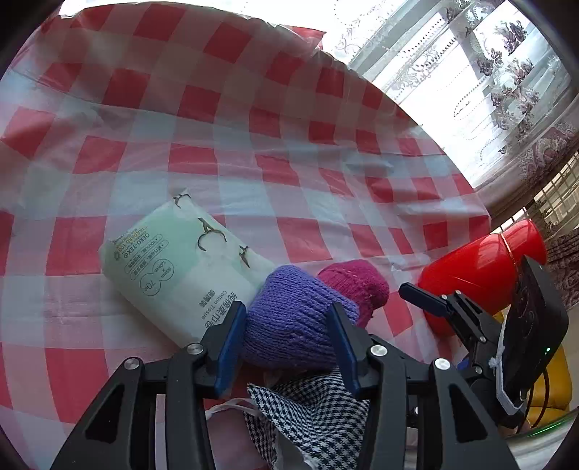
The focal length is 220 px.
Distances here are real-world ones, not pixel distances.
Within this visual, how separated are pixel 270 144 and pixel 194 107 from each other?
0.415 ft

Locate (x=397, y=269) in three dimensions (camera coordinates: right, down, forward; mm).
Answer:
(168, 31, 305)

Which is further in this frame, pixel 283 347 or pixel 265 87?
pixel 265 87

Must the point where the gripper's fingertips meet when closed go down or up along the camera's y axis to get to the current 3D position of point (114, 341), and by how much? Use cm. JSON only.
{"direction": "down", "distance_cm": 2.7}

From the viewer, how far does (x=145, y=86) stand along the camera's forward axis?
185 millimetres

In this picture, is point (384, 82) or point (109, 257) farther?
point (384, 82)

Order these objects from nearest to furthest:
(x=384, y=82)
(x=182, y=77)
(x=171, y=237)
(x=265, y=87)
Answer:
(x=171, y=237) → (x=182, y=77) → (x=265, y=87) → (x=384, y=82)

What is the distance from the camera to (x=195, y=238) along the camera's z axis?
0.132 metres

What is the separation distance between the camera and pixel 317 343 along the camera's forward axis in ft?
0.328

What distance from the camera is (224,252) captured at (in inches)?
5.45

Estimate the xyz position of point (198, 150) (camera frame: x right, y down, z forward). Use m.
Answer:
(-0.105, -0.119, 0.234)

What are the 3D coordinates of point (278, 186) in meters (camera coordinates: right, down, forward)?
(-0.008, -0.078, 0.266)

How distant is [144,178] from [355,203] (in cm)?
29.6

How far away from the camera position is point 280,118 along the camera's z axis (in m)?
0.329

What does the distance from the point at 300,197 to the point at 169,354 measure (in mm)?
224

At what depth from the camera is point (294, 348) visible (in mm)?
97

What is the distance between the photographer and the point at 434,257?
0.387m

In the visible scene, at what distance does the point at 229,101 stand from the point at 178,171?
15.9 cm

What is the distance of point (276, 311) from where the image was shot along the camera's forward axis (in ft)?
0.335

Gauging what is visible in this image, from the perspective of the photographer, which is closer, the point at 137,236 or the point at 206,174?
the point at 137,236

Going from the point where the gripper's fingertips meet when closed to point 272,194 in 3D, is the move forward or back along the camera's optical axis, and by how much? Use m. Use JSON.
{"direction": "forward", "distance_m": 0.122}

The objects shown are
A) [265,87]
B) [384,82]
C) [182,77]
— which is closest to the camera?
[182,77]

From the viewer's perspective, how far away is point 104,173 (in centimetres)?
15.8

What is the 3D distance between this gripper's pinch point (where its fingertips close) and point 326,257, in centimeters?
12.4

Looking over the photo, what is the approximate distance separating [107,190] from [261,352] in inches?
7.63

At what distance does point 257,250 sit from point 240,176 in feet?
0.314

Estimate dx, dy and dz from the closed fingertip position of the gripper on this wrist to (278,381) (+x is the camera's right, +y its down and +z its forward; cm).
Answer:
(-0.5, 6.4, 1.6)
